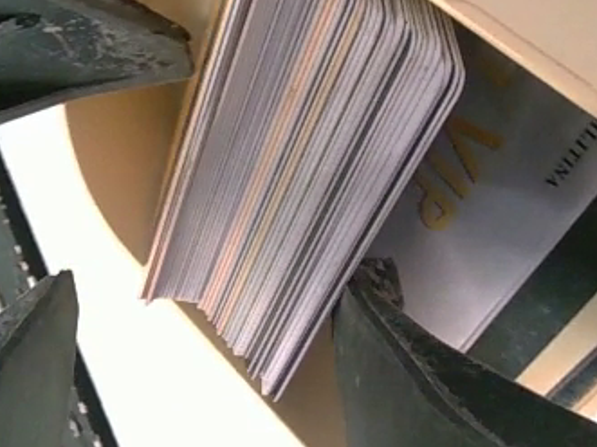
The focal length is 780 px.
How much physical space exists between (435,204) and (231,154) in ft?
0.148

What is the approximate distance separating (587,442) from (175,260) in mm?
106

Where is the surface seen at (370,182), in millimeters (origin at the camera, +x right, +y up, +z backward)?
(12, 7, -139)

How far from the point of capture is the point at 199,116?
153mm

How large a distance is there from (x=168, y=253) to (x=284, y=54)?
54 millimetres

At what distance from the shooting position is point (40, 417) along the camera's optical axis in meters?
0.114

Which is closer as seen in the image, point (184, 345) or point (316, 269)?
point (316, 269)

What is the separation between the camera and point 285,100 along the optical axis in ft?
0.463

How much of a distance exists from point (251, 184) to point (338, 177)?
0.020 m

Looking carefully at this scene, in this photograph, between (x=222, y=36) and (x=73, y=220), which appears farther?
(x=73, y=220)

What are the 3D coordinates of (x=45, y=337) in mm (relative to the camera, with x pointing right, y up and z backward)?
(-39, -18, -117)

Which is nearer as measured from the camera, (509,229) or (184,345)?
(509,229)

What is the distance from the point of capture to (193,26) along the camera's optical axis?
174 millimetres

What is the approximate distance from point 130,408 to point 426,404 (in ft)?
0.804

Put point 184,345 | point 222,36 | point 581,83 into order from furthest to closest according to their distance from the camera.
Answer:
point 184,345
point 222,36
point 581,83

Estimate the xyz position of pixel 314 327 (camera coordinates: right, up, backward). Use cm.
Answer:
(0.3, -2.1, -16.0)

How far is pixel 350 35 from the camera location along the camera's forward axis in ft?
0.418

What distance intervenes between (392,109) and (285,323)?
54mm

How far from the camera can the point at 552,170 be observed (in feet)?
0.498

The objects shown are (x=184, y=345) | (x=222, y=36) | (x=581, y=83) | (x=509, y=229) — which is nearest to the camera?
(x=581, y=83)

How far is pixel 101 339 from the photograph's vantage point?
312 millimetres

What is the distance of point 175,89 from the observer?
0.192 meters

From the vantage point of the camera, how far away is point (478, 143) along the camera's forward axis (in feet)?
0.515
